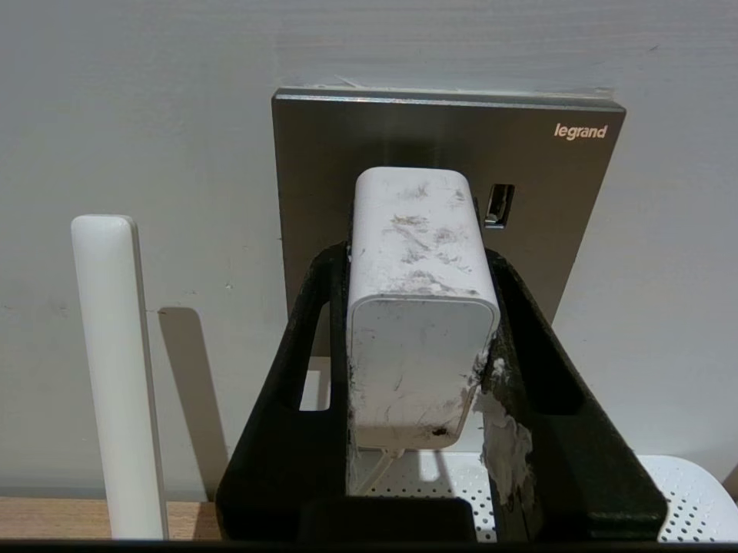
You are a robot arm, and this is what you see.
Query: Seen from the camera, does the router appear farther or closer than the grey wall socket?
Result: farther
Query: If someone dragged the router to the white adapter, would that drag bring the object closer to the camera or farther from it?
Result: closer
Query: The gripper's maximum opening is 1 centimetre. Is the white adapter too wide to go between the fingers?
Result: yep
Query: Moving the router toward the white adapter: up or down, as seen in the picture?
Result: up
Query: quick one: does the white adapter move right or left to get to the router?
Result: right
